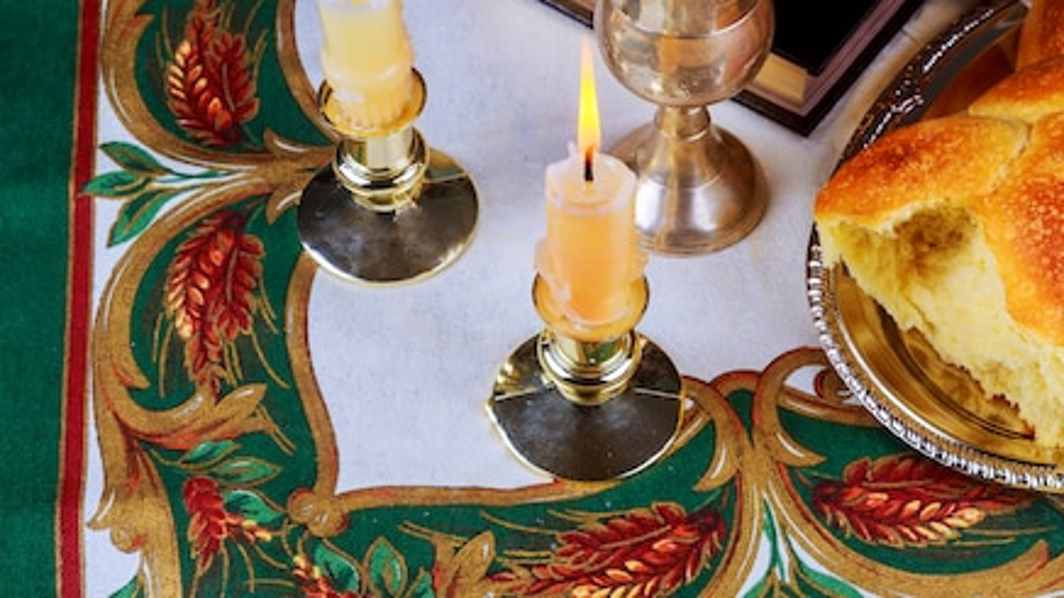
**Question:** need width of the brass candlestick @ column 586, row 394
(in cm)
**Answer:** 6.6 cm

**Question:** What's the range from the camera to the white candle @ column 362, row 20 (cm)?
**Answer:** 78.8 cm

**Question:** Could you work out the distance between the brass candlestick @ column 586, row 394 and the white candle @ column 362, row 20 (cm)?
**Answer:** 13.8 cm

